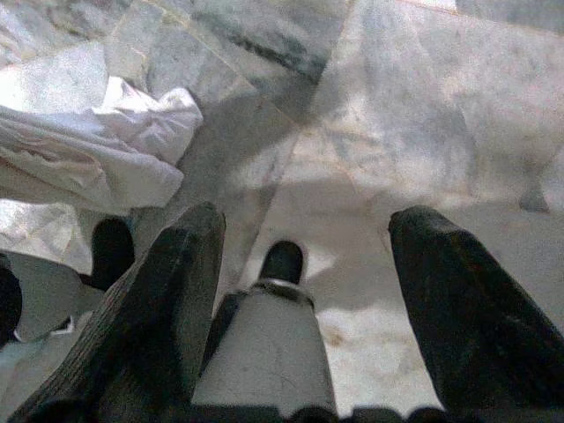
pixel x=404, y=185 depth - 25.1 inches
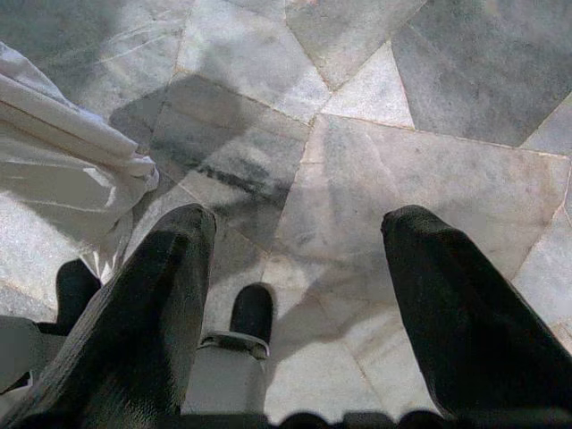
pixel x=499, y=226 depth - 25.8 inches
